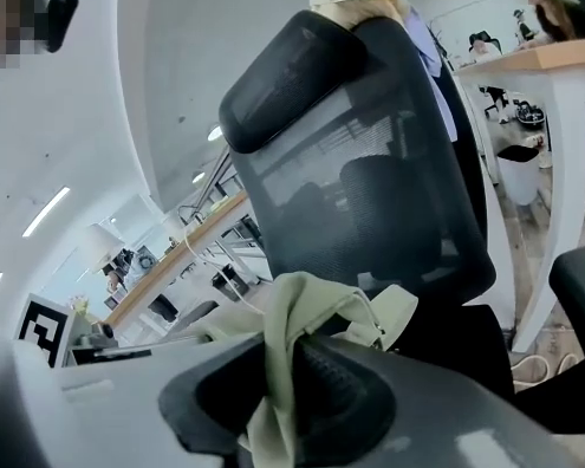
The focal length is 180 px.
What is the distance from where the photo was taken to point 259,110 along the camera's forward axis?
34.8cm

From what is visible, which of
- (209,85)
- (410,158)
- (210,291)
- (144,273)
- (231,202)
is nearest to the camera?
(410,158)

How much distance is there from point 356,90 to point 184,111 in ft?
15.26

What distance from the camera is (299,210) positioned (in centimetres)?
39.1

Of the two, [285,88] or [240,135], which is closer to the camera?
[285,88]

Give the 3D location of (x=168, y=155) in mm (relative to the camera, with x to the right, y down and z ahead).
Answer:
(-3187, -2096, 3859)

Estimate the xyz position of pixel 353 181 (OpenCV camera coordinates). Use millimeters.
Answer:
(111, -96, 311)

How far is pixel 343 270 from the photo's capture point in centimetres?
35.5

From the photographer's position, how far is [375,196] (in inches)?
11.52

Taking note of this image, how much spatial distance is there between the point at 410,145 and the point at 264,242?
377 mm

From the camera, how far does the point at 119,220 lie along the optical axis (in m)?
3.08

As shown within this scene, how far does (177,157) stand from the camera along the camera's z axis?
4227 mm

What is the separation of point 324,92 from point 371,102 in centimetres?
9.7

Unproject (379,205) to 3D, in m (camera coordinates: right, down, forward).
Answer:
(0.150, -0.050, 0.290)

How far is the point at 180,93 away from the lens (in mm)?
2734

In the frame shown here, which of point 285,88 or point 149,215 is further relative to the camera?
point 149,215

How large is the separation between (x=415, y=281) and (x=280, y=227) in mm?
305

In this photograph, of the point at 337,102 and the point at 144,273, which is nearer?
the point at 337,102

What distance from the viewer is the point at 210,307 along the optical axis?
0.34 metres

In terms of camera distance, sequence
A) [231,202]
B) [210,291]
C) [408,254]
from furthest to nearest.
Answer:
1. [210,291]
2. [231,202]
3. [408,254]

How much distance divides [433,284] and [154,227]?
5.04 m

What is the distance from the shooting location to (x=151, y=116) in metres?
2.62

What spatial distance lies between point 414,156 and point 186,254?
63.6cm
